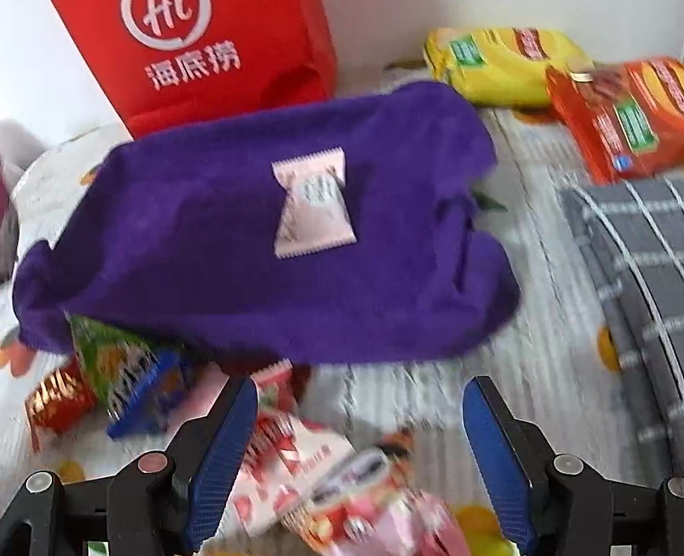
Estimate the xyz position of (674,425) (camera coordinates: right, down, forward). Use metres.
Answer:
(0.154, 0.070, 0.135)

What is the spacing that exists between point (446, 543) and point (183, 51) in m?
0.393

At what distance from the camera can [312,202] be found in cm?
27.3

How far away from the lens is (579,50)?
12.44 inches

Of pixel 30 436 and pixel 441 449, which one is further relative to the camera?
pixel 30 436

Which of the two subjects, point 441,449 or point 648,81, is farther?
point 648,81

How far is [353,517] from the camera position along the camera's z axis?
130 mm

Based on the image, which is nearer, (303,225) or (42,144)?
(303,225)

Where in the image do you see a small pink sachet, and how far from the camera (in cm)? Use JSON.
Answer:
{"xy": [313, 205], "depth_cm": 27.3}

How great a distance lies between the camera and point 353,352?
0.689 ft

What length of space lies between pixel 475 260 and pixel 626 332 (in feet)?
0.314

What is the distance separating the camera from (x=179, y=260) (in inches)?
11.50

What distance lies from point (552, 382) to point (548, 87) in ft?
0.845

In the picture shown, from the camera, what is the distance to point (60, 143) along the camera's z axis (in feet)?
1.690

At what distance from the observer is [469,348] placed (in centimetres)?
20.7

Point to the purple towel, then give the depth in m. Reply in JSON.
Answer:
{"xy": [193, 251], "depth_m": 0.294}

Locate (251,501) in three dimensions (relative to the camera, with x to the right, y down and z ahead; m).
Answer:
(-0.045, 0.109, 0.176)

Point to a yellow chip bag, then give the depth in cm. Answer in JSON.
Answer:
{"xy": [506, 62], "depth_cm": 31.3}

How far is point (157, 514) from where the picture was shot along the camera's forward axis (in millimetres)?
62

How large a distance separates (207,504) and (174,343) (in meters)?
0.168
